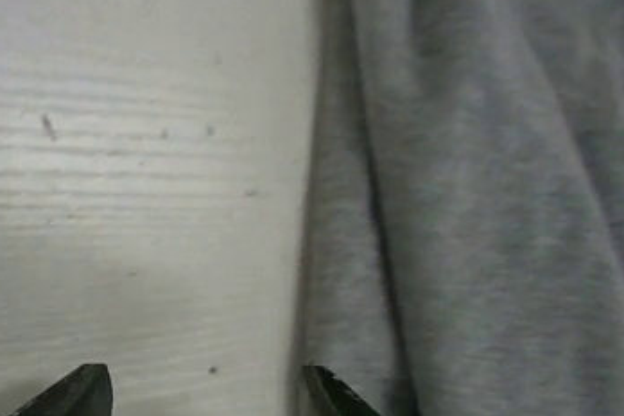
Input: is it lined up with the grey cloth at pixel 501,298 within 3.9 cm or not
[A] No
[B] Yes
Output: A
